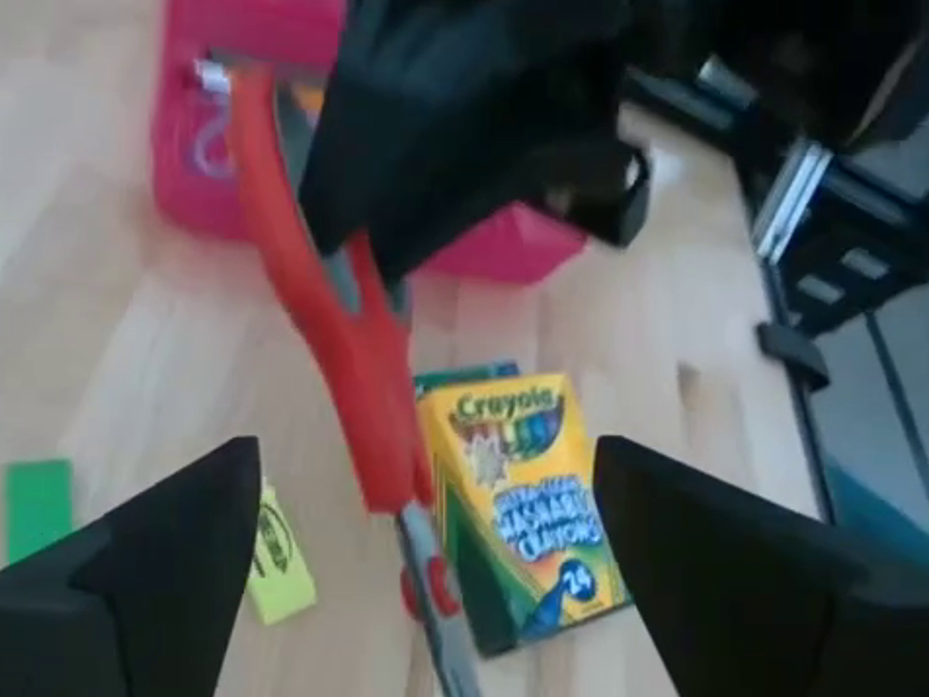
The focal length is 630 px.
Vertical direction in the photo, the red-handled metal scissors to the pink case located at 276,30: up.
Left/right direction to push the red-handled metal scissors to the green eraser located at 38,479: left.
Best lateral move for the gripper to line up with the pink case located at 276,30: left.
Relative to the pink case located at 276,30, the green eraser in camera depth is closer.
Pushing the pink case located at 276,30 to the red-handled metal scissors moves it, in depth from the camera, closer
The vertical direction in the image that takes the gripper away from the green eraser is up.
